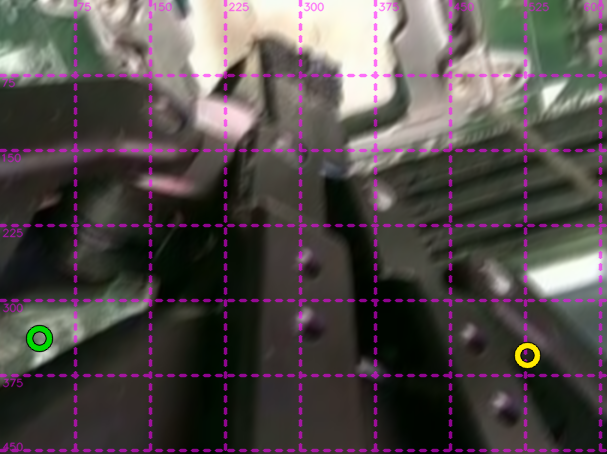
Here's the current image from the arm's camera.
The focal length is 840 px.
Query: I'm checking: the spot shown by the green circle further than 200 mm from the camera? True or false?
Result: true
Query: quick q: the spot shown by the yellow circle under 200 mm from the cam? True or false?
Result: true
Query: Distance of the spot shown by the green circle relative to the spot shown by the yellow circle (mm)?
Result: approx. 169 mm
